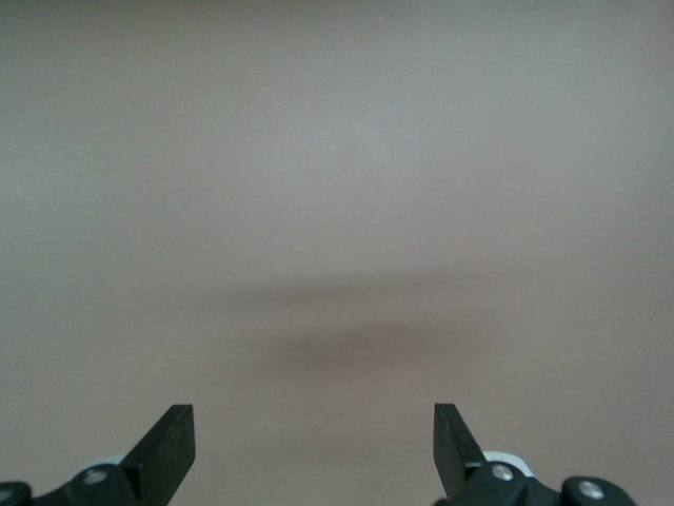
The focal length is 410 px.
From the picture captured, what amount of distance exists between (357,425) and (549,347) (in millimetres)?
286

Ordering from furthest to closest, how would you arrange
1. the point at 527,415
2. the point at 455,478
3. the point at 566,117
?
1. the point at 527,415
2. the point at 566,117
3. the point at 455,478

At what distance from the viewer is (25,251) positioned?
55.2 cm

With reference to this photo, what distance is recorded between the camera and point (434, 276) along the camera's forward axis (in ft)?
1.794

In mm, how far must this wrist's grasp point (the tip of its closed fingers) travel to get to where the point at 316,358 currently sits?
406

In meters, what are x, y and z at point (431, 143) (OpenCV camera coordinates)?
(0.118, -0.147, 0.527)

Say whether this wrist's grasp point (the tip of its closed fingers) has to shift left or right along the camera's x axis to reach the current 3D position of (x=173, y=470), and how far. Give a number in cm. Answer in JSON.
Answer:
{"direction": "left", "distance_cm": 4.4}

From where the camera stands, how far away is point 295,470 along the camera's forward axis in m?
0.582

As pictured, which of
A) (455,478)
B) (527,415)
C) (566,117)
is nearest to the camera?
(455,478)

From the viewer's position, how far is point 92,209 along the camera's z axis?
0.544 m

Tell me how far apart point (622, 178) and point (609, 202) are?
0.115 ft

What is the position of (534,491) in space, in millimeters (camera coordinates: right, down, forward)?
(49, 59, 101)

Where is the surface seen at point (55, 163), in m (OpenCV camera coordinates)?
(-0.379, -0.124, 0.537)

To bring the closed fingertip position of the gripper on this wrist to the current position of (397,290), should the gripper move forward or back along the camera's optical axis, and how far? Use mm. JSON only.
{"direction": "forward", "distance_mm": 385}

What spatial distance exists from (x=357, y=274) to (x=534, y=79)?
33.7cm

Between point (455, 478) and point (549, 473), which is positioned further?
point (549, 473)

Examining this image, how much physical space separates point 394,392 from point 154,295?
0.356 metres

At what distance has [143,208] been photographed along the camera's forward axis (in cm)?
54.3

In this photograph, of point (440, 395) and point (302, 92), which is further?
point (440, 395)

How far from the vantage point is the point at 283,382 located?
567 mm

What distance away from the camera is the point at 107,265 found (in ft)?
1.812

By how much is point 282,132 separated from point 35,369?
48.1 cm

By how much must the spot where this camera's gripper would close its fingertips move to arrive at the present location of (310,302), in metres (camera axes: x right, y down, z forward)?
(-0.030, -0.002, 0.389)

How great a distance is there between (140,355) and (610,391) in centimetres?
65.5

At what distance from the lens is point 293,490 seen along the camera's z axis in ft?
1.922

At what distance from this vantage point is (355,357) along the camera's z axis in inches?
22.10
